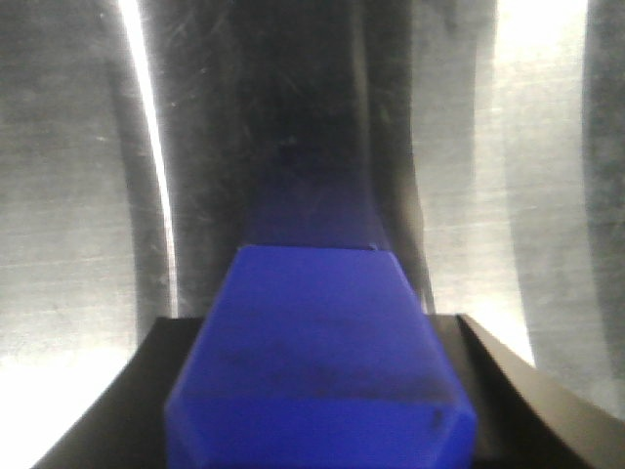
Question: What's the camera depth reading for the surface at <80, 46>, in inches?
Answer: approximately 4.9 inches

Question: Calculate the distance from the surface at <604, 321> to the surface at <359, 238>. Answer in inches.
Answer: approximately 2.9 inches

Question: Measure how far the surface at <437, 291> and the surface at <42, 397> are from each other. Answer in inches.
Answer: approximately 4.8 inches

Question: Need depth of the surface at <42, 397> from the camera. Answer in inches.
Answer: approximately 5.8 inches

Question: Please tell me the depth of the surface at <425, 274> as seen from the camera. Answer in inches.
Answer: approximately 5.4 inches

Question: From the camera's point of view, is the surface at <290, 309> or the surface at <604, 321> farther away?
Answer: the surface at <604, 321>

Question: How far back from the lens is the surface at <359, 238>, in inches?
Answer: approximately 5.3 inches

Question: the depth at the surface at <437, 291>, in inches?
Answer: approximately 5.4 inches

